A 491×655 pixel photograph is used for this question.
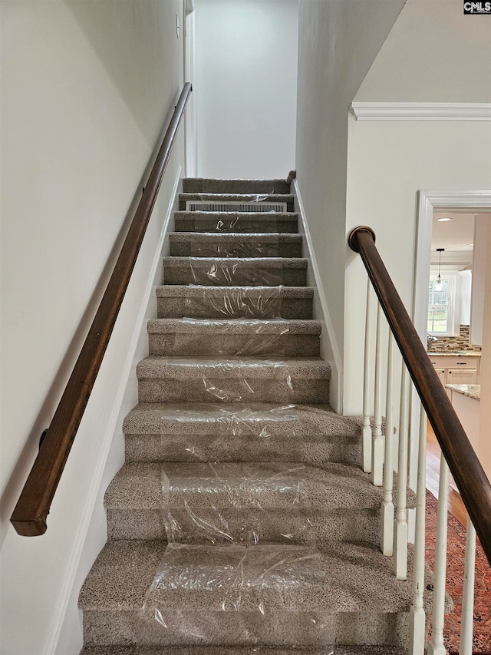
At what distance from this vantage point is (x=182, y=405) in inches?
75.2

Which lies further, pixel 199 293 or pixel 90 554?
pixel 199 293

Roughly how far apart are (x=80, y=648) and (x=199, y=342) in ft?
4.32

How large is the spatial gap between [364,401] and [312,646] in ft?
2.62

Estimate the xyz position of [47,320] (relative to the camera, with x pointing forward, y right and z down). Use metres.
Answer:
(1.09, -0.51, -0.02)

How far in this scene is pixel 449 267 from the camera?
7633mm

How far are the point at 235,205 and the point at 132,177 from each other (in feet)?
4.96

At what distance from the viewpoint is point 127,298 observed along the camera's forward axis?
5.98 feet

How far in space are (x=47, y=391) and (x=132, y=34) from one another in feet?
5.53

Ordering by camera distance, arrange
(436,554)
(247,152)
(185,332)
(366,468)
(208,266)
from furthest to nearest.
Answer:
(247,152) → (208,266) → (185,332) → (366,468) → (436,554)

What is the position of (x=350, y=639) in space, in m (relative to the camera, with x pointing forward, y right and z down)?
(1.23, 0.31, 0.92)

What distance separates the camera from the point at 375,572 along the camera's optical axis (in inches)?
51.9

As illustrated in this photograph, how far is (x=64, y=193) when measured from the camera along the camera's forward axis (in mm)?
1172

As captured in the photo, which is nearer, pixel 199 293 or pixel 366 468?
pixel 366 468

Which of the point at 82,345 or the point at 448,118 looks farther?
the point at 448,118

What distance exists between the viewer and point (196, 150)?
468cm

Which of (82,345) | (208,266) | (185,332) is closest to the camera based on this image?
(82,345)

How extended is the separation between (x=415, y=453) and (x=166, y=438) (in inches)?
42.1

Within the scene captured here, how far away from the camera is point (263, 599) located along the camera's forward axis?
1.23 meters

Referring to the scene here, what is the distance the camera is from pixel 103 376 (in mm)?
1494

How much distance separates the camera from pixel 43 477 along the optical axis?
90cm

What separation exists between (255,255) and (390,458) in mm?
1730

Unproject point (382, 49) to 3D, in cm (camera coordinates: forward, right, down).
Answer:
(130, 43, -86)
